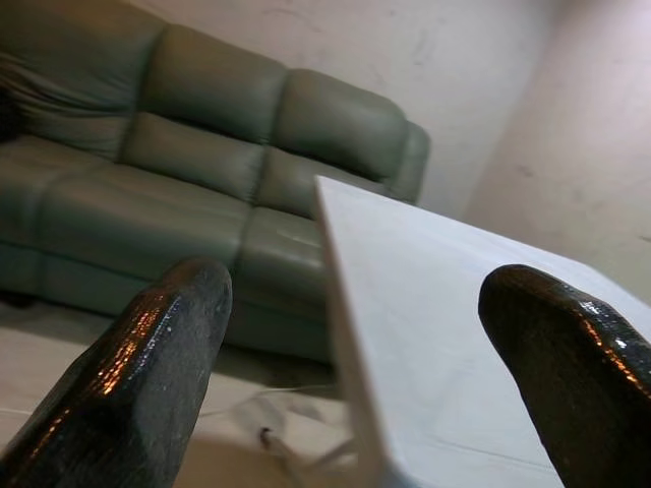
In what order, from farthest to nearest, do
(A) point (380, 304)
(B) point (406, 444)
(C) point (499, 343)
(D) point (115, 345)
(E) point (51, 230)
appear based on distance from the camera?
(E) point (51, 230) → (A) point (380, 304) → (B) point (406, 444) → (C) point (499, 343) → (D) point (115, 345)

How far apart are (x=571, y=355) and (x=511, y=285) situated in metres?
0.021

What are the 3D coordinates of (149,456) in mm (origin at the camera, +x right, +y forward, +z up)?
(-28, 64, -33)

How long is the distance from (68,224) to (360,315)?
906 mm

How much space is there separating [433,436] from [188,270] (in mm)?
228

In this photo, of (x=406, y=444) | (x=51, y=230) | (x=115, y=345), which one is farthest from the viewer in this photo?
(x=51, y=230)

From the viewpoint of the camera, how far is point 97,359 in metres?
0.061

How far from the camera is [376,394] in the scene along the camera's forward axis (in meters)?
0.276

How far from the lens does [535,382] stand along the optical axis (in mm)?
81

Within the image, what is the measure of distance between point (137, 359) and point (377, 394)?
0.239m

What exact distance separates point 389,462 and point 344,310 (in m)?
0.171

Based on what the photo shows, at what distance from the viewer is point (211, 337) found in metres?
0.088

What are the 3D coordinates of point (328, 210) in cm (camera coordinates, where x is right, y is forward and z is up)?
(0.0, 66.8, 5.5)

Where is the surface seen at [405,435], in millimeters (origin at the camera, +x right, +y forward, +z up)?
(47, 251, -116)

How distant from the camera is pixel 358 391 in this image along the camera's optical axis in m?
0.292

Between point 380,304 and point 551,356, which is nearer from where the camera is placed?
point 551,356

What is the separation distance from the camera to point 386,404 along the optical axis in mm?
272

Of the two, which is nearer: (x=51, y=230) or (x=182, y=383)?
(x=182, y=383)

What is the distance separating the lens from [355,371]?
1.021ft

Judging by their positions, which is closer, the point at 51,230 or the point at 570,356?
the point at 570,356

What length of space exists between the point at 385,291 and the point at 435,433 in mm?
198

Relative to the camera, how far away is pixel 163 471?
0.069m

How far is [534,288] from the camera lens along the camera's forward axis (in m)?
0.083
